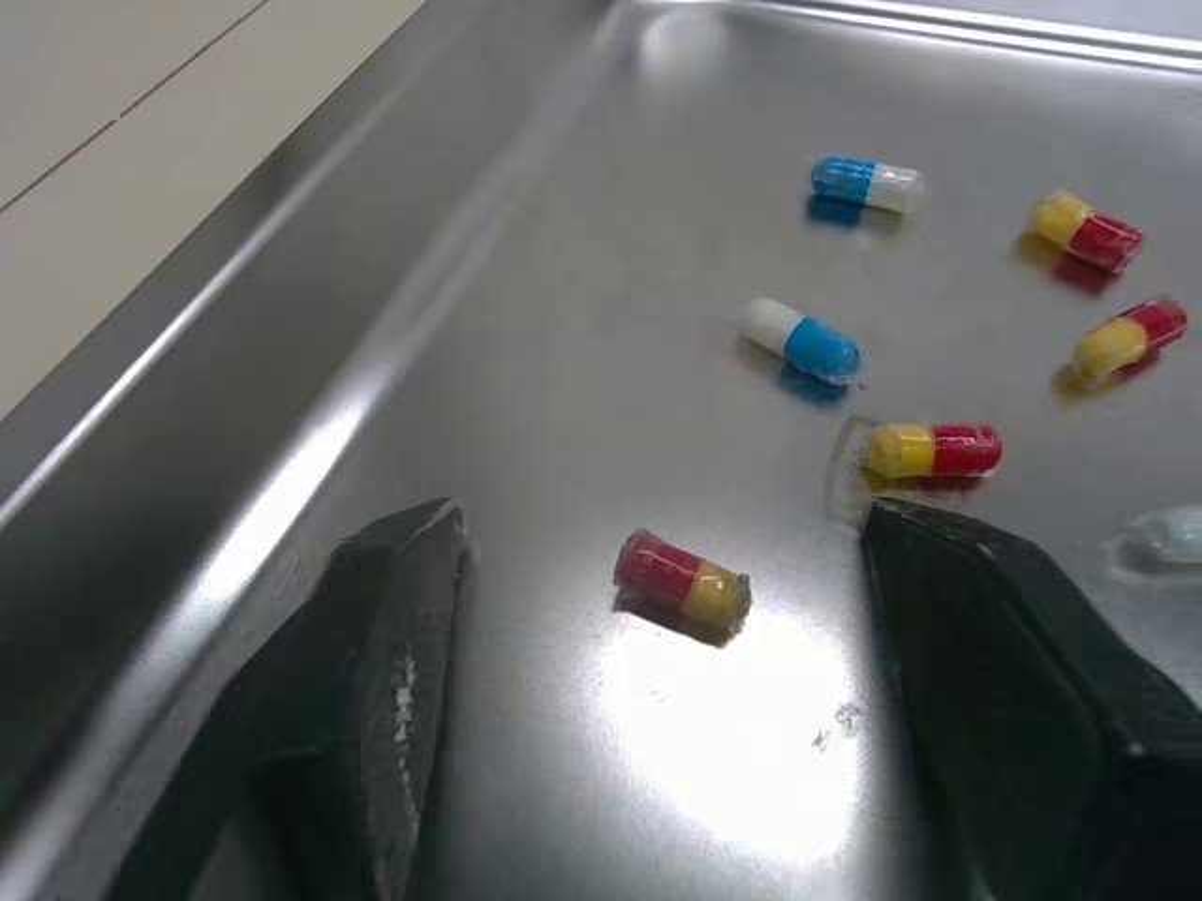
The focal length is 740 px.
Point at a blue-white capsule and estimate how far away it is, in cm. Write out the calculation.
Location: (849, 179)
Edge pixels: (811, 172), (920, 194)
Apparent size = sqrt((920 - 811)^2 + (194 - 172)^2) = 111 px
Real size: about 2.1 cm
Distance = focal length * real size / apparent size = 740 * 2.1 / 111 = 14.0 cm
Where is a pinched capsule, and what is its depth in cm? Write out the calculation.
Location: (1065, 220)
Edge pixels: (1035, 204), (1133, 256)
Apparent size = sqrt((1133 - 1035)^2 + (256 - 204)^2) = 111 px
Real size: about 1.9 cm
Distance = focal length * real size / apparent size = 740 * 1.9 / 111 = 12.7 cm
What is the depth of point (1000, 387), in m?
0.118
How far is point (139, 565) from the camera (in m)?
0.094
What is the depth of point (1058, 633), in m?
0.065
